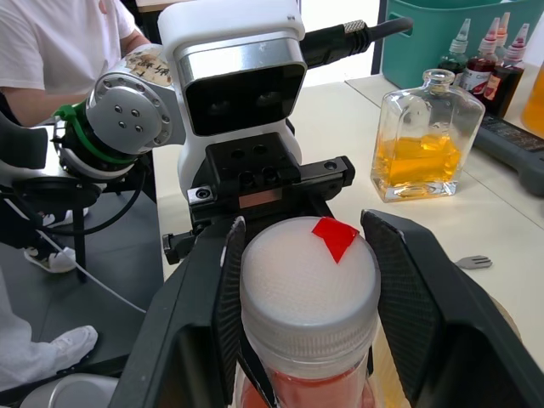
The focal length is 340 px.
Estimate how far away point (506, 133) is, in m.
0.438
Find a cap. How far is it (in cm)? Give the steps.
Position in the image: (307, 276)
Opposite edges: (310, 217), (310, 377)
Size in pixels = 377 - 217 = 160 px
True size ≈ 4.2 cm
Depth = focal length × true size / size in pixels = 340 × 4.2 / 160 = 8.9 cm
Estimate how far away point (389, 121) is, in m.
0.359
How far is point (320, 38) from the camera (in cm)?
12.3
